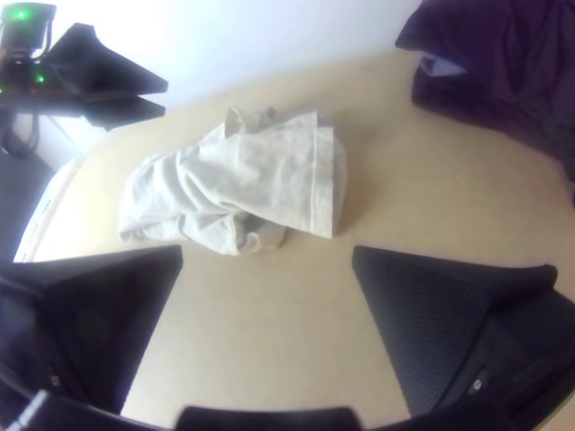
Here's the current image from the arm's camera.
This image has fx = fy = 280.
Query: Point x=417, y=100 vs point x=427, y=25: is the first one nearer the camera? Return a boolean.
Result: false
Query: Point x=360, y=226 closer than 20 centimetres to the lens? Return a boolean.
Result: false
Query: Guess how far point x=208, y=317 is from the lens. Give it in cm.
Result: 27.8 centimetres
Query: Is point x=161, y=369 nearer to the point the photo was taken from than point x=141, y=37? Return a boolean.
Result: true
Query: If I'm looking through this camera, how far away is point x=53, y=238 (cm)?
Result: 55.1 centimetres
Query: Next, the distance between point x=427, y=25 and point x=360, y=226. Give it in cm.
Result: 24.4 centimetres
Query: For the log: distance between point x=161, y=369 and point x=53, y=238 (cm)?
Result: 58.7 centimetres
